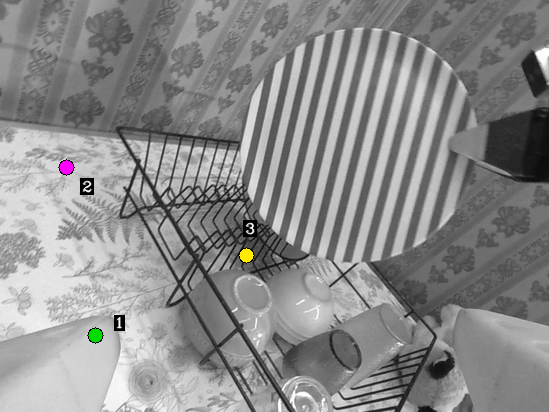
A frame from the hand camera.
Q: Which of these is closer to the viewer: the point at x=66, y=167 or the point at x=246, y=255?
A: The point at x=66, y=167.
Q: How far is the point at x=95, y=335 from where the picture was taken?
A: 84 millimetres.
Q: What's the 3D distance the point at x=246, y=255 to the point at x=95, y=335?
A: 491 millimetres.
